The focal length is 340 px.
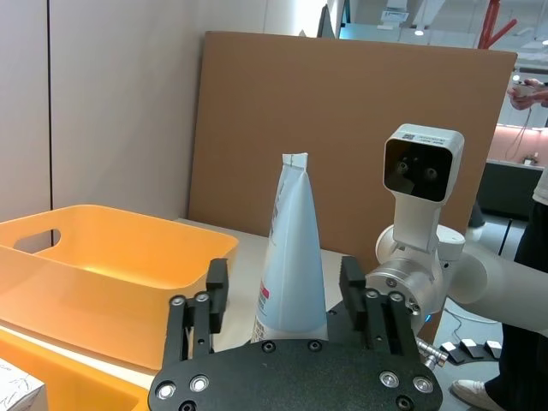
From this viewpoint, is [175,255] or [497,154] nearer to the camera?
[175,255]

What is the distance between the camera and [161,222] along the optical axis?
0.561 metres

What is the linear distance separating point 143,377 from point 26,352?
0.125 metres

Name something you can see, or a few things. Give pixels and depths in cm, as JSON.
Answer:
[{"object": "tube", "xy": [287, 258], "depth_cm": 15.2}]

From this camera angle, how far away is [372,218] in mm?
830

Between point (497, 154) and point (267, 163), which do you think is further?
point (497, 154)

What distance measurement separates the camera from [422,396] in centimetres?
11.4

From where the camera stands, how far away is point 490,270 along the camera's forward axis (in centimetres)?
35.0

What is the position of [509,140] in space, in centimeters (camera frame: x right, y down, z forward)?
(238.3, -66.6, 335.5)

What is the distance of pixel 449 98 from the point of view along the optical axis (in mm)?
728

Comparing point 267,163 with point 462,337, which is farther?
point 462,337

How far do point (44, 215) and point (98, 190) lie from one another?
0.138m

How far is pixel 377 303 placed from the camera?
15.5 centimetres

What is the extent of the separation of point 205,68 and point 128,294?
69.1 cm

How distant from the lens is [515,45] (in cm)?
351.6

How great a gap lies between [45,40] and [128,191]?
322mm

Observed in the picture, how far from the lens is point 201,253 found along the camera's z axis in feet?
1.811

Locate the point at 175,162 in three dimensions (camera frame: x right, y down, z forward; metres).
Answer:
(-0.254, -0.117, 0.883)
